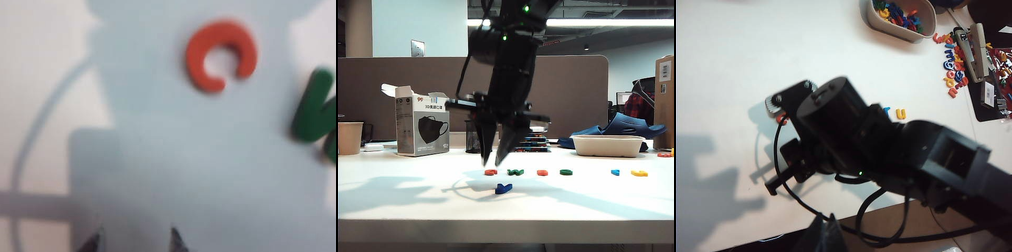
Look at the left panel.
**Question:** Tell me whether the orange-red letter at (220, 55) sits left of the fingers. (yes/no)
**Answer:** No

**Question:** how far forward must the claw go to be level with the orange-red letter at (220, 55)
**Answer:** About 4.4 centimeters along the axis.

